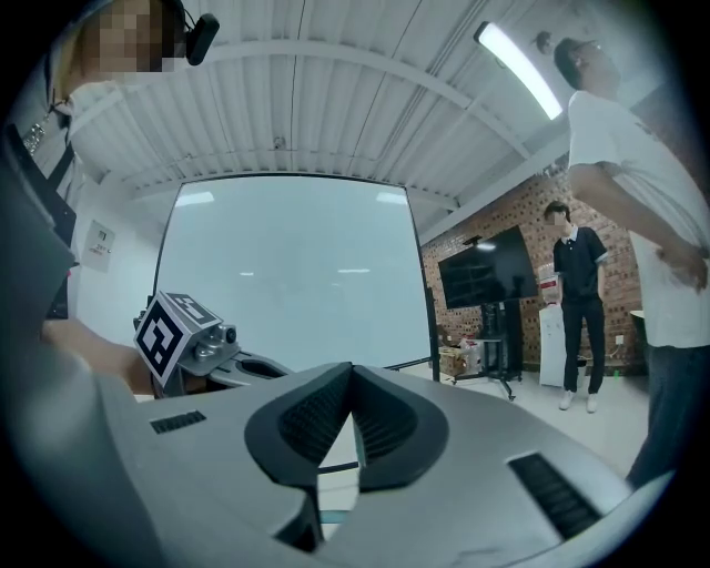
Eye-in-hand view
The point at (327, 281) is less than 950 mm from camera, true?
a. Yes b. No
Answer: a.
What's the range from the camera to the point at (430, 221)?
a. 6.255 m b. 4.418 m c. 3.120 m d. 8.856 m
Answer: c.
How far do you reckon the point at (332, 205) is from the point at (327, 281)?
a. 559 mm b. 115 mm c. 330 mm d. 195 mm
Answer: c.
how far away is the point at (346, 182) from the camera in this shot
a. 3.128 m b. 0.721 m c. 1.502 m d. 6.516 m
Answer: b.
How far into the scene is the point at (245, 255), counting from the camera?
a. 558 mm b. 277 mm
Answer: a.
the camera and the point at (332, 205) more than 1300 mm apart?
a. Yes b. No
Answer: b.
